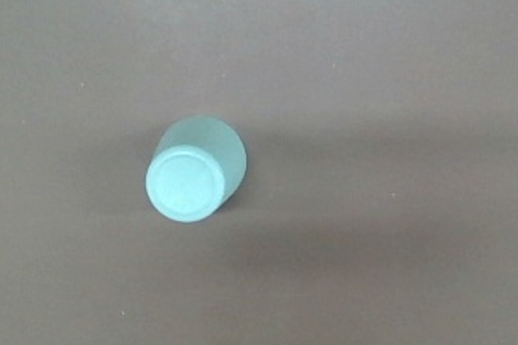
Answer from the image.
Q: Check whether the width of the light blue cup at pixel (201,160) is under 0.03 meters. (yes/no)
A: no
